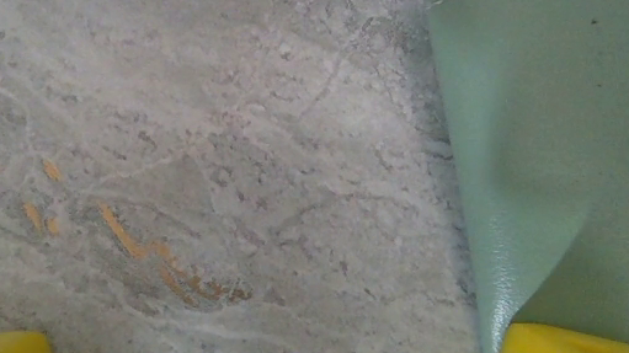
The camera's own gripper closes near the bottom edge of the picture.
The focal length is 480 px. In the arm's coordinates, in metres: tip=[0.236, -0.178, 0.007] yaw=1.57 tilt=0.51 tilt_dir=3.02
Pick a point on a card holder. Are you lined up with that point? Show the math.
Card holder: at (555, 118)
Spot straight below the gripper: (273, 347)
Offset right in the picture ≈ 0.047 m
Offset up in the picture ≈ 0.042 m
Picture right, in the arm's axes = (cos(yaw), sin(yaw)) = (cos(1.57), sin(1.57)) = (0.001, 1.000)
Picture up, in the arm's axes = (-sin(yaw), cos(yaw)) = (-1.000, 0.001)
Move = offset right × picture right + offset up × picture up = 0.047 × (0.001, 1.000) + 0.042 × (-1.000, 0.001) = (-0.042, 0.047) m
Target = tip + move = (0.236, -0.178) + (-0.042, 0.047) = (0.194, -0.131) m
Length of the move = √((-0.042)² + 0.047²) = 0.063 m
Lined up (within 0.02 m)? 0.063 ≥ 0.02, so no
